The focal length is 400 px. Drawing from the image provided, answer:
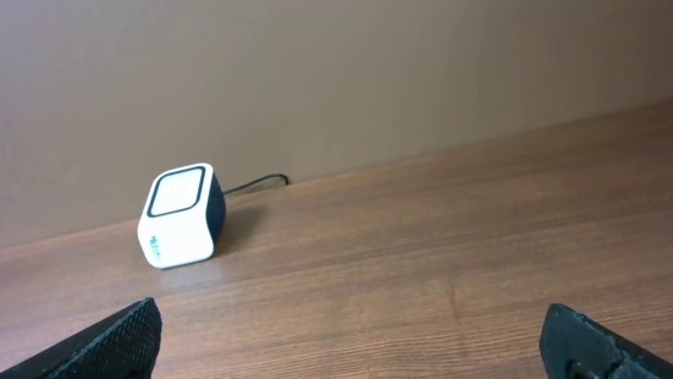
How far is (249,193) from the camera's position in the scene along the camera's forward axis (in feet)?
2.152

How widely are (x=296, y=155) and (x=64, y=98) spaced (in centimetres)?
34.8

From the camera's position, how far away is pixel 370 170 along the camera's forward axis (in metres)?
0.619

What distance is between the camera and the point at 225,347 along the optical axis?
0.364m

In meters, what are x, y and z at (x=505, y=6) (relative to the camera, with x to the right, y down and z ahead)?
(0.231, -0.250, 0.522)

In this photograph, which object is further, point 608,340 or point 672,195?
point 672,195

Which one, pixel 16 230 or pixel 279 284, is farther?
pixel 16 230

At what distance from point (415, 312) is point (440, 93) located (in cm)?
35.4

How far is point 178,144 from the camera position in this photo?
0.621 metres

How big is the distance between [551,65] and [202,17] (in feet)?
1.634

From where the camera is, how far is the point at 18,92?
583 mm

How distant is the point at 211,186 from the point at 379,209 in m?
0.223

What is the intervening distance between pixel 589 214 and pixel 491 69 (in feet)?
0.858

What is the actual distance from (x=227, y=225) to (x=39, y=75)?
1.129 ft

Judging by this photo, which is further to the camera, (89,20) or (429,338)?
(89,20)

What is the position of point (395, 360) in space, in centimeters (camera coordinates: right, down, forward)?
(4.5, 13.0, 30.5)

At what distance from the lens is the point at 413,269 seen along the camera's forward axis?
15.39 inches

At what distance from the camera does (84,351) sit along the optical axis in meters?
0.072

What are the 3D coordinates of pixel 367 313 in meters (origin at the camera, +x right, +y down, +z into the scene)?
(0.028, 0.110, 0.355)

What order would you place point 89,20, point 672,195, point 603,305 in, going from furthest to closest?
point 89,20 → point 672,195 → point 603,305

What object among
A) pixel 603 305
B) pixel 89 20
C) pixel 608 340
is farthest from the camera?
pixel 89 20

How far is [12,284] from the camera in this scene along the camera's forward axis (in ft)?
1.904

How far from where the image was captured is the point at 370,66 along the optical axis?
1.842 ft
